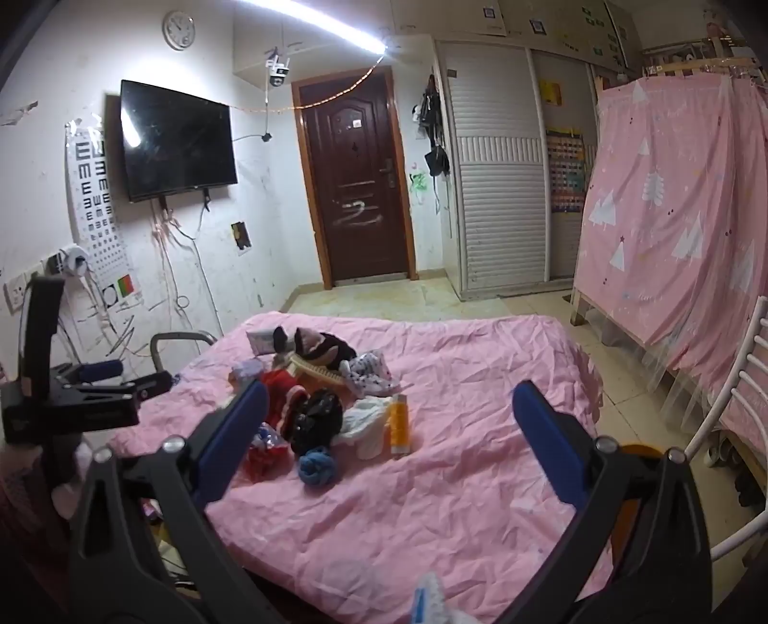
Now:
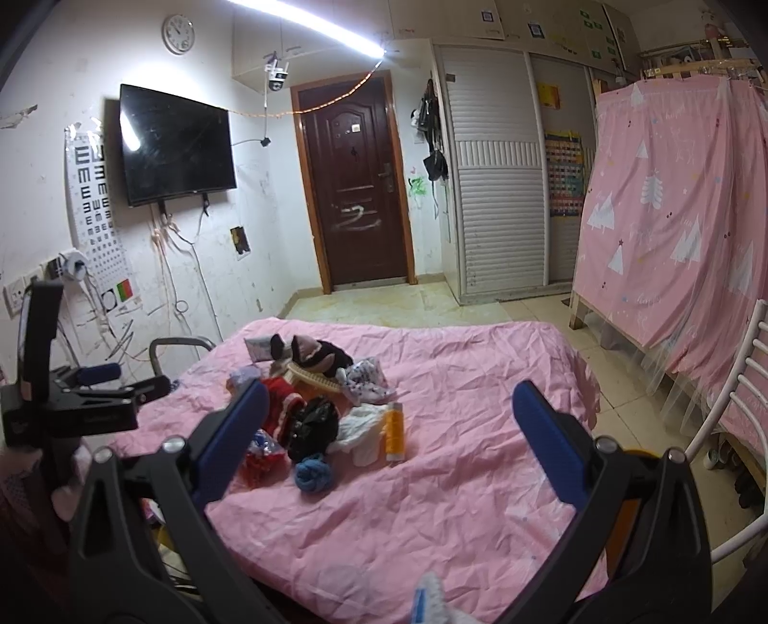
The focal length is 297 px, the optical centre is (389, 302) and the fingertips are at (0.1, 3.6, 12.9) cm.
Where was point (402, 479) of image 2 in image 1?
[407, 472]
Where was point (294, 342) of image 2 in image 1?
[297, 334]
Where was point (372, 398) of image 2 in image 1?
[376, 390]
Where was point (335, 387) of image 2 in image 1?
[338, 379]
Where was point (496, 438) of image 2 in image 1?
[501, 431]
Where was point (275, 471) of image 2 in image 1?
[279, 464]
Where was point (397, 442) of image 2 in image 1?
[401, 435]
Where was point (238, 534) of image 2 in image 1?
[240, 529]
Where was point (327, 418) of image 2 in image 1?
[331, 410]
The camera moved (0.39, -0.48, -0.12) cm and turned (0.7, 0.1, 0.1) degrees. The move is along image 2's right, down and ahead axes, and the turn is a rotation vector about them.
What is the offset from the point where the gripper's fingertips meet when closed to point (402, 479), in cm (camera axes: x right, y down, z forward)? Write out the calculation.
Match in image 1: (407, 472)
Lens distortion: too large to triangulate
Depth by eye ~ 21.9 cm
Right of the camera ~ 1.2 cm
Down from the camera ~ 15.1 cm
From the fingertips = (right, down, depth) - fingertips = (1.2, 15.1, 21.9) - (0.1, 3.6, 12.9) = (1.1, 11.5, 9.0) cm
Between the fingers? no
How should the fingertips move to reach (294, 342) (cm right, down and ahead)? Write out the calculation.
Match in image 1: (297, 334)
Lens distortion: small
With the camera's turn undone = (297, 334) rotated by (-0.7, -0.1, -0.1) degrees = (296, 338)
Parallax in y = 338 - 342 = -4 px, too small to triangulate
Depth by eye ~ 34.4 cm
Right of the camera ~ -11.6 cm
Down from the camera ~ 4.8 cm
From the fingertips = (right, down, depth) - fingertips = (-11.6, 4.8, 34.4) - (0.1, 3.6, 12.9) = (-11.7, 1.2, 21.5) cm
Between the fingers? no
